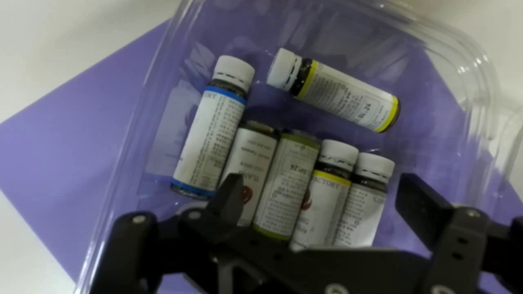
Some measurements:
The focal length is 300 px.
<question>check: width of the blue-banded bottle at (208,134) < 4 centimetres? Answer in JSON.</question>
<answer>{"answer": true}</answer>
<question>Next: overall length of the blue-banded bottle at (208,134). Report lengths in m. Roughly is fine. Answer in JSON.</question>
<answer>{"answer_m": 0.08}</answer>
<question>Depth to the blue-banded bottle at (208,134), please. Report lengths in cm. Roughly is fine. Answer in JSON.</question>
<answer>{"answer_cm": 16}</answer>
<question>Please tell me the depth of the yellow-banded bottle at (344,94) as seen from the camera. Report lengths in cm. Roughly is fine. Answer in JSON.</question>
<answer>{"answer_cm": 17}</answer>
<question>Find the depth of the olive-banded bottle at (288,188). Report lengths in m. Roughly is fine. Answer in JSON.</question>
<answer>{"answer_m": 0.16}</answer>
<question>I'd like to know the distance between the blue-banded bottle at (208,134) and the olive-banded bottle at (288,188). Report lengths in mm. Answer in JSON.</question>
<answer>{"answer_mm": 50}</answer>
